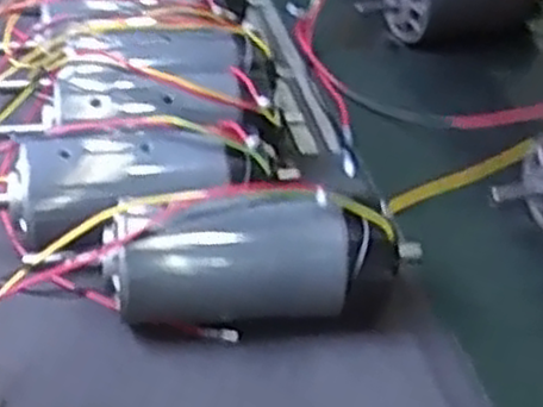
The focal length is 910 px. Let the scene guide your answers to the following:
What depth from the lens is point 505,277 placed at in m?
0.623

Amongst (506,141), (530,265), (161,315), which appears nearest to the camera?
(161,315)

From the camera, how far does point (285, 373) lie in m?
0.537

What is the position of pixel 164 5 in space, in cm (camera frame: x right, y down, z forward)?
(-9.3, -17.3, 78.1)

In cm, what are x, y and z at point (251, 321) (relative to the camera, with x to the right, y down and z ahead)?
(-1.2, 7.1, 55.3)

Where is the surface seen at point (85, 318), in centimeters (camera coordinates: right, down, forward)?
(-11.7, 7.2, 56.9)

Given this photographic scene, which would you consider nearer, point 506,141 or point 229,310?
point 229,310

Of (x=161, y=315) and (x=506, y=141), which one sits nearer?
(x=161, y=315)

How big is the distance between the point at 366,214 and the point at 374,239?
1.8 centimetres

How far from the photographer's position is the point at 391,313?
57.7 centimetres

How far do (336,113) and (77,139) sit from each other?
264mm

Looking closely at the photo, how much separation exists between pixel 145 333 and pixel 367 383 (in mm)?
134

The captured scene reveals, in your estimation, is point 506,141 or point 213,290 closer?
point 213,290

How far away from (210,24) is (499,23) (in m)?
0.378

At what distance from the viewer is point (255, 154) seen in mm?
590

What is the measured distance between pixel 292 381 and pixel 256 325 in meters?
0.043

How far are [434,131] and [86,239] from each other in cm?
35.2

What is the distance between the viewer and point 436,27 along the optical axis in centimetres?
104.2

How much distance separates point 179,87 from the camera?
0.644 meters

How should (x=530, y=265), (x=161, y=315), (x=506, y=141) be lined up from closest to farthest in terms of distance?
(x=161, y=315) → (x=530, y=265) → (x=506, y=141)

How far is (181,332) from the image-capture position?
549 millimetres

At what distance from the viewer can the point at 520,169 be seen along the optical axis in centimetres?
69.2

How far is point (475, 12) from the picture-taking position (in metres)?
0.997
